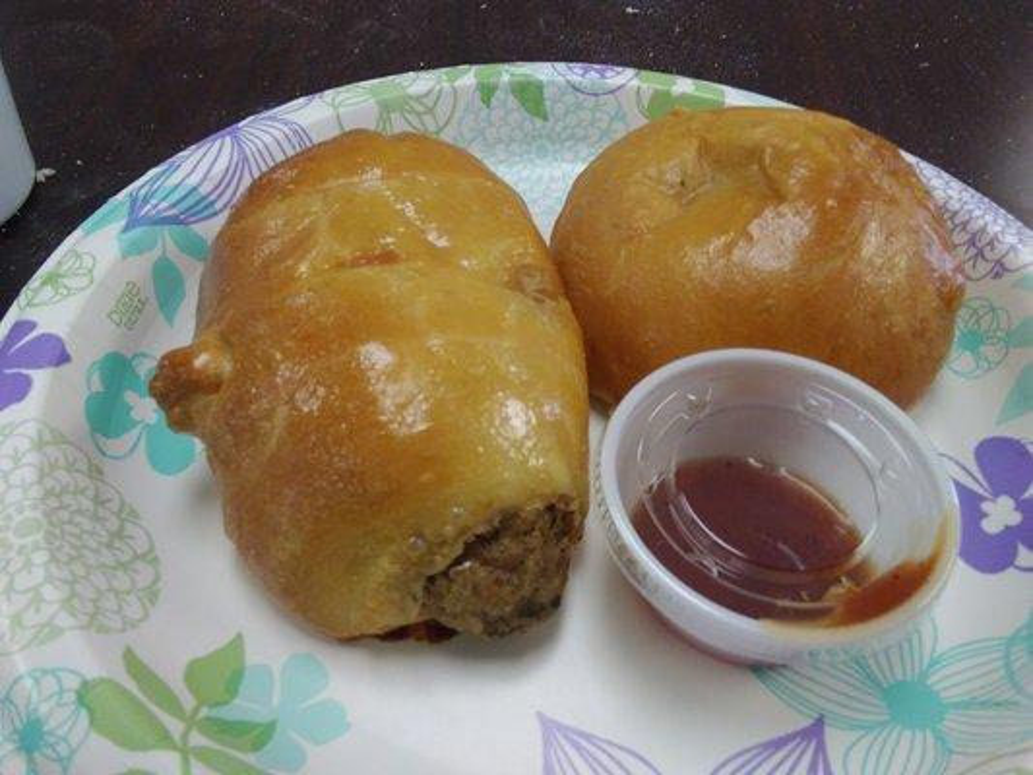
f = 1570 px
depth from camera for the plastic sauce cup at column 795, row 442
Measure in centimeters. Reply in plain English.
The distance from the camera to the plastic sauce cup at column 795, row 442 is 29.5 cm.

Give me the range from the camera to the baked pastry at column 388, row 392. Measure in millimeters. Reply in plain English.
The distance from the camera to the baked pastry at column 388, row 392 is 259 mm.

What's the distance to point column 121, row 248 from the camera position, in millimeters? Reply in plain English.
From where the picture was taken, point column 121, row 248 is about 323 mm away.

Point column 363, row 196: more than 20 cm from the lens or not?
Yes

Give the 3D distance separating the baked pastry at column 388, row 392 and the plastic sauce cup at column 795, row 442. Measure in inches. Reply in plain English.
The distance from the baked pastry at column 388, row 392 to the plastic sauce cup at column 795, row 442 is 3.2 in.

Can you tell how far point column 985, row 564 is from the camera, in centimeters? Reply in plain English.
Seen from the camera, point column 985, row 564 lies at a depth of 29.8 cm.

